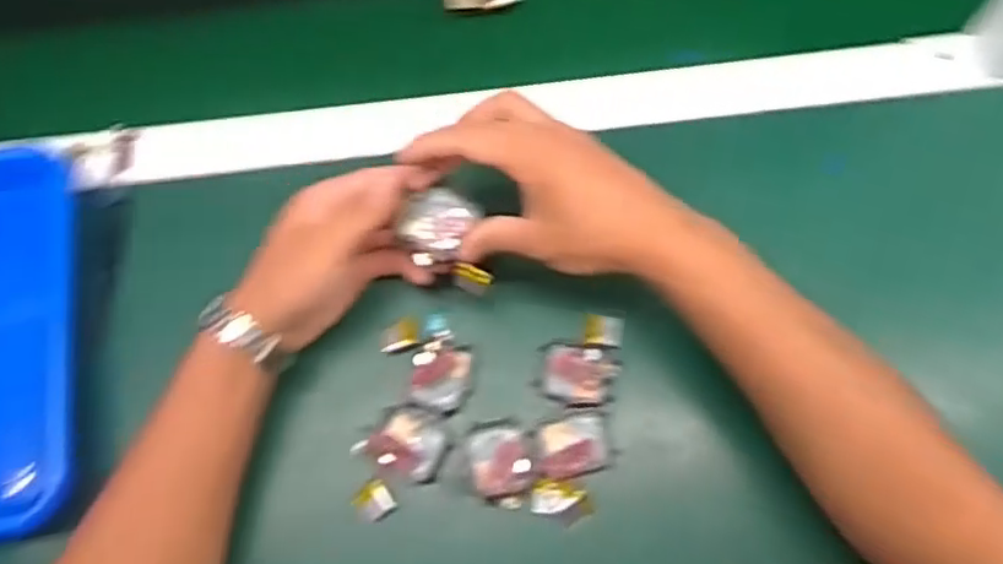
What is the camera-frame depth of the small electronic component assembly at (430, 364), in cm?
47.7
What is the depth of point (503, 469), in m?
0.452
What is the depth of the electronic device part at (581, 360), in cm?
47.4
